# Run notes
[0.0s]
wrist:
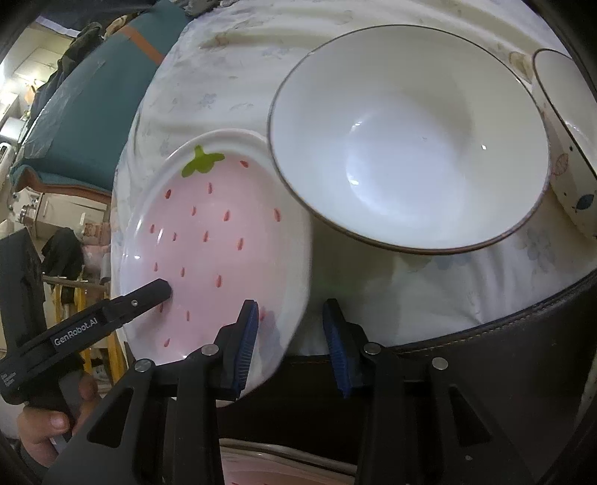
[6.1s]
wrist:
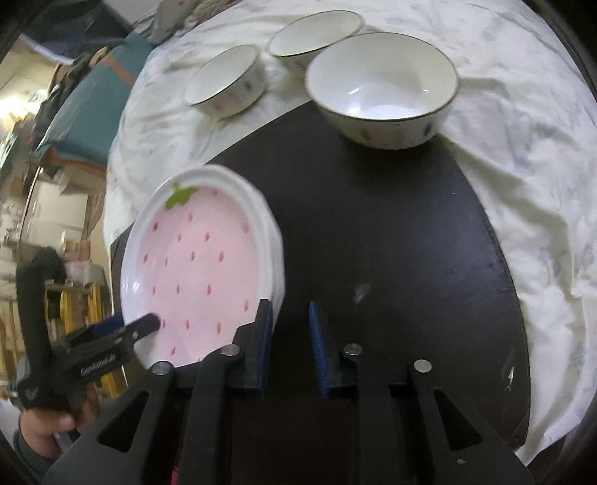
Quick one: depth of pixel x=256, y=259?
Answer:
Approximately 160 mm.
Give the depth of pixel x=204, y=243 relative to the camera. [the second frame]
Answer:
Looks like 192 mm.
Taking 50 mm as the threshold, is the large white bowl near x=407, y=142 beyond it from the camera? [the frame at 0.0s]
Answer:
yes
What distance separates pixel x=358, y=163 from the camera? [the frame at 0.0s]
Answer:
117 mm from the camera.
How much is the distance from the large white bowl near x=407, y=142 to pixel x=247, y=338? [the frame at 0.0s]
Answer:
roughly 127 mm
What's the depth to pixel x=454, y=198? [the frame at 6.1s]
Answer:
I'd estimate 134 mm.
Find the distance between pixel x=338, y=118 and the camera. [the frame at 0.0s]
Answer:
102 mm.
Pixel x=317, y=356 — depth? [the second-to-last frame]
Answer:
It's about 112 mm away.
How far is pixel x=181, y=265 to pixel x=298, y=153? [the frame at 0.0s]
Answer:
About 138 mm apart.
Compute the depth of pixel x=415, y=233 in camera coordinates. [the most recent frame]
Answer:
Looks like 144 mm.
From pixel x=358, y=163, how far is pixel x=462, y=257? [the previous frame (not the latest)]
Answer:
Approximately 74 mm.
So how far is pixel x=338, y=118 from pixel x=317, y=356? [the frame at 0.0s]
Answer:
The distance is about 125 mm.
